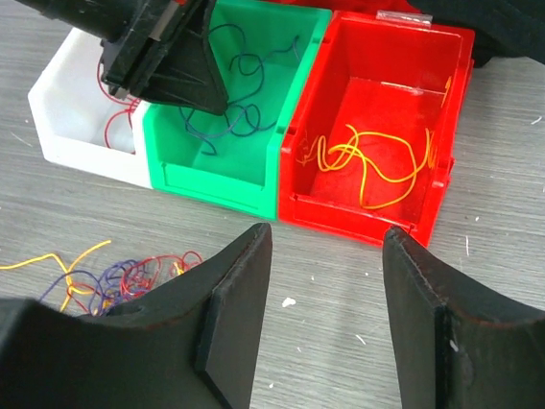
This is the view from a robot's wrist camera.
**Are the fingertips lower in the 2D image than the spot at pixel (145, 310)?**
no

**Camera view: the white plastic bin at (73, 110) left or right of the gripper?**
left

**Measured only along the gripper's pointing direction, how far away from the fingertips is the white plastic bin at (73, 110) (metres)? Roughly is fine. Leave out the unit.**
0.23

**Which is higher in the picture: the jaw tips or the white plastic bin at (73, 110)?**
the white plastic bin at (73, 110)

